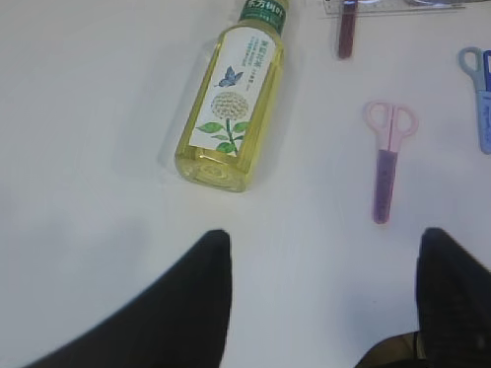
the bottle at (218, 151) lateral offset from the fingertips	Left: 3.0 inches.
the scissors at (480, 74) left/right from fingers	Right: 6.7 inches.
the bottle at (218, 151) depth from viewpoint	14.3 inches.
forward gap from fingertips along the approach axis to the scissors at (480, 74)	15.8 inches.
